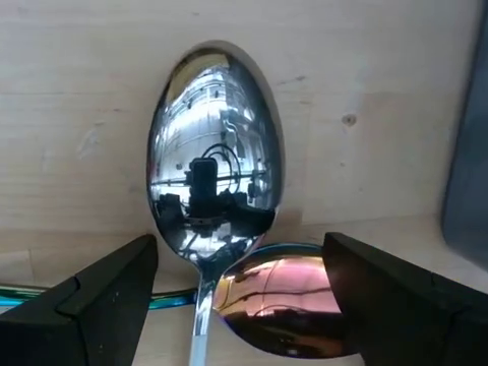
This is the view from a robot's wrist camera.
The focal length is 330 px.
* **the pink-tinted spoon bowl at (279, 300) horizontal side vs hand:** Right.
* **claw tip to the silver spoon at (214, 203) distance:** 0.024 m.
